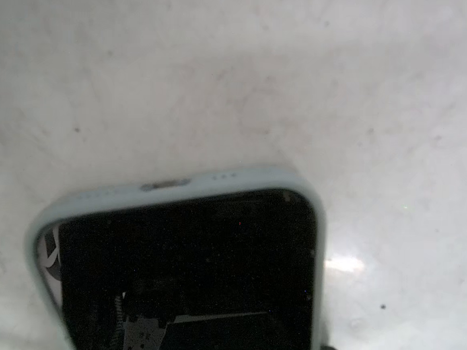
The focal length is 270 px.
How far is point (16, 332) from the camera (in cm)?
8.4
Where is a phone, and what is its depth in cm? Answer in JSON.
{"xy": [238, 229], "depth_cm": 6.4}
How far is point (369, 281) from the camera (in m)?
0.076
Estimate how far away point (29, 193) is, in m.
0.065
